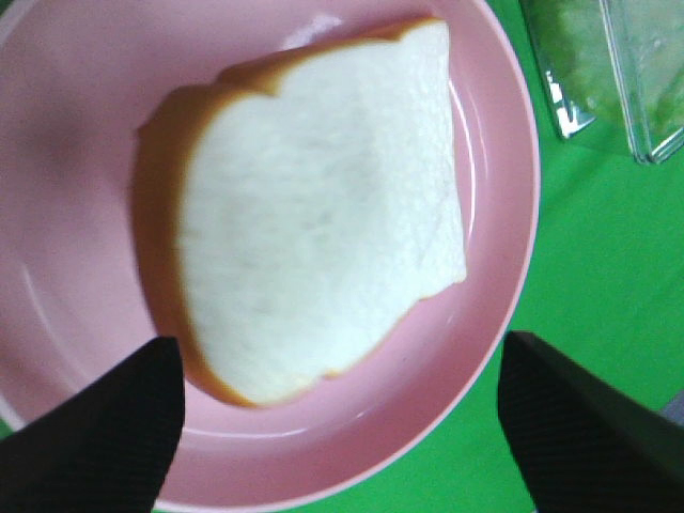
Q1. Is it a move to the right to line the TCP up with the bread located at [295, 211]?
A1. No.

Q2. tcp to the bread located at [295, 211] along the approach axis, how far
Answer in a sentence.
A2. The gripper's remaining advance to be level with the bread located at [295, 211] is 6.1 cm.

